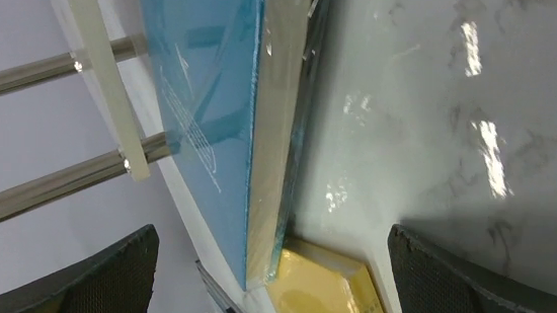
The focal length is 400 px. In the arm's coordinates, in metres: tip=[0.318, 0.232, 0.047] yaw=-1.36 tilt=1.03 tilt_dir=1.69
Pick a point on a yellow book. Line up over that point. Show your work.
Yellow book: pixel (324, 296)
Going straight down, the gripper lands at: (356, 193)
Error right in the picture ≈ 0.004 m
Error up in the picture ≈ -0.067 m
Picture right, in the arm's axes = (cos(yaw), sin(yaw)) = (cos(-1.36), sin(-1.36)) = (0.209, -0.978)
Picture up, in the arm's axes = (-sin(yaw), cos(yaw)) = (0.978, 0.209)
Move = error right × picture right + error up × picture up = 0.004 × (0.209, -0.978) + (-0.067) × (0.978, 0.209) = (-0.065, -0.018) m
Target = tip + move = (0.318, 0.232) + (-0.065, -0.018) = (0.253, 0.214) m
Length of the move = √((-0.065)² + (-0.018)²) = 0.067 m
Lined up before moving (within 0.02 m)? 0.067 ≥ 0.02, so no
